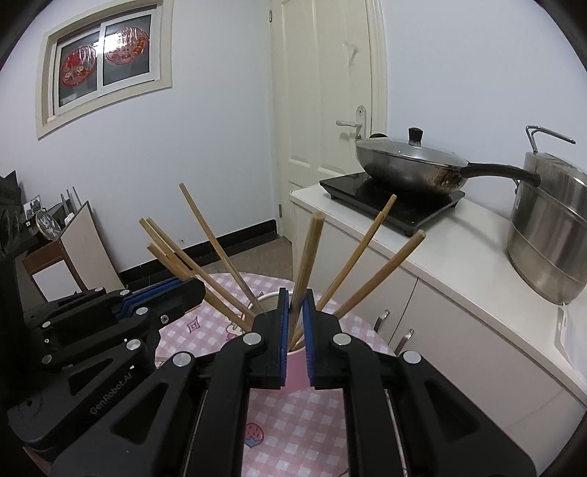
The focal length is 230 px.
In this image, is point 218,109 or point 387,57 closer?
point 387,57

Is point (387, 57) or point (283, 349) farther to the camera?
point (387, 57)

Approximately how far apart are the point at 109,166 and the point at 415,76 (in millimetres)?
1696

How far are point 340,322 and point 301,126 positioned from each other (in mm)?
1214

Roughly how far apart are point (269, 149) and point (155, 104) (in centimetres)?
91.2

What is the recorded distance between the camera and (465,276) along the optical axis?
298mm

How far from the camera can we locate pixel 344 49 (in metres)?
0.749

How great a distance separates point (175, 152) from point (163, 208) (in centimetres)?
39.9

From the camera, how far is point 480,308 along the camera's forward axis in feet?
0.782

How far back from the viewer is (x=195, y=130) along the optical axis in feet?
4.202

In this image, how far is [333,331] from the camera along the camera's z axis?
0.088 metres

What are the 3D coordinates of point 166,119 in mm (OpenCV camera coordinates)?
(-805, -767, 1139)

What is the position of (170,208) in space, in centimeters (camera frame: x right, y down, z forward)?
(-85.3, -21.7, 142.3)

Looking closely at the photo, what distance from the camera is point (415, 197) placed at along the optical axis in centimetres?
46.8

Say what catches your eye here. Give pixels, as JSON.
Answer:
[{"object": "small side table", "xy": [48, 253]}]

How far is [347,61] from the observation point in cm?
77.3

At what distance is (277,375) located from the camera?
66 mm

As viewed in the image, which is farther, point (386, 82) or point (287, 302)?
point (386, 82)
